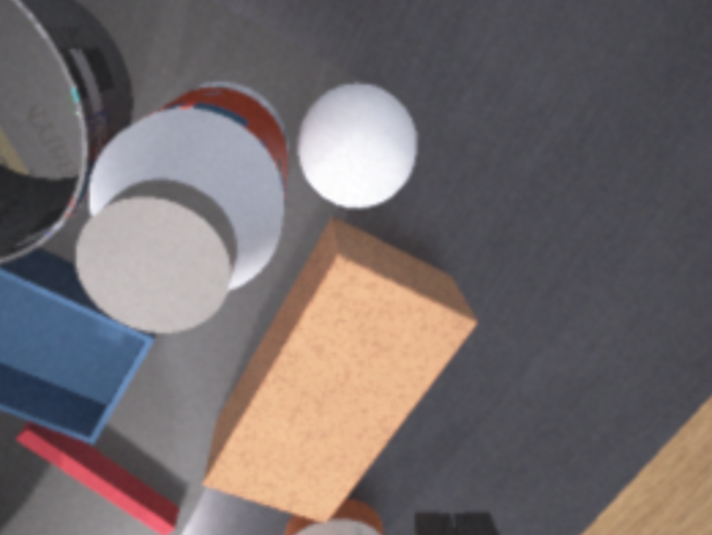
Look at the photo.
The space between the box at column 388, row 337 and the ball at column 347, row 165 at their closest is 0.5 inches.
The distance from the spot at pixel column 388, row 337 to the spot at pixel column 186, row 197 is 4.6 inches.
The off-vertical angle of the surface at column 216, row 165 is 27 deg.
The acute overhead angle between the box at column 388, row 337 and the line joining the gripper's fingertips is 59 deg.
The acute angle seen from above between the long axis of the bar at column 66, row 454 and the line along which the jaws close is 55 deg.
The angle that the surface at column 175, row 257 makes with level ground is 0 deg.
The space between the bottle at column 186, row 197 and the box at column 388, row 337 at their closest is 1.0 inches.
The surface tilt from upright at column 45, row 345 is 90 deg.
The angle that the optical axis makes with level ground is 64 deg.
